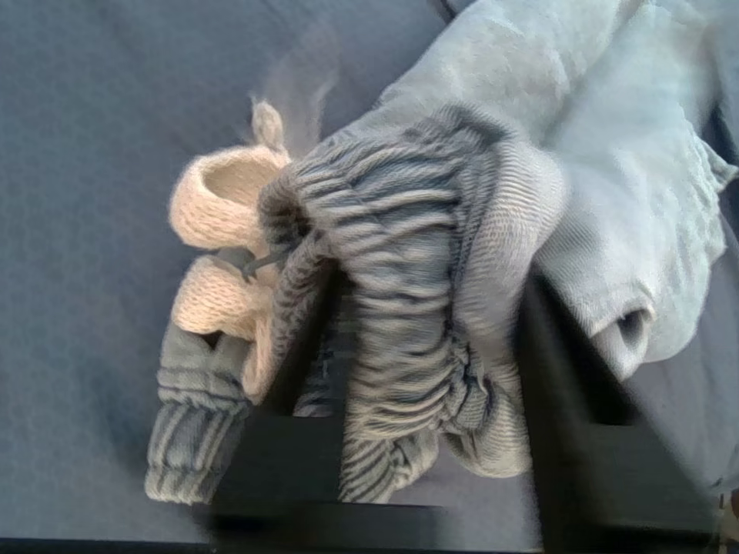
What is the distance between the camera and the surface at [75, 39]? Roughly is fine. Tell me briefly.
Somewhere near 22 cm.
Let me check the distance from the surface at [81, 146] to the surface at [142, 77]. Roughly is fine. Answer in a sentence.
I'd say 4 cm.
Are the camera and the surface at [142, 77] separated by more than 10 cm?
yes
How far back from the lens is the surface at [459, 494]? Roughly is fine. Tell me briefly.
Approximately 31 cm.
What's the distance to the surface at [265, 265] from the camera position? Roughly is fine. Tell me briefly.
Depth: 17 cm.
